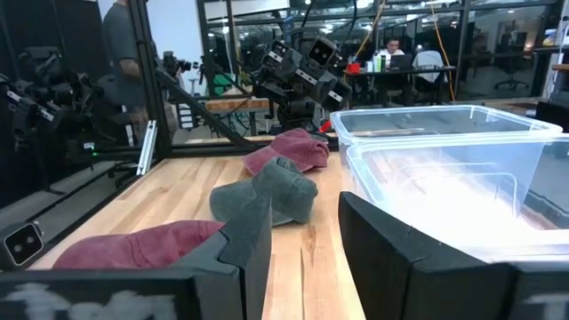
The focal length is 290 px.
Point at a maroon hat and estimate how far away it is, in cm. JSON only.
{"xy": [293, 146], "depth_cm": 62.1}
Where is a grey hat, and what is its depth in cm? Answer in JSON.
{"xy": [279, 180], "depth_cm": 44.7}
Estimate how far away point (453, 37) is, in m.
4.14
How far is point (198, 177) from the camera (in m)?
0.65
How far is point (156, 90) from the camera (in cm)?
72.8
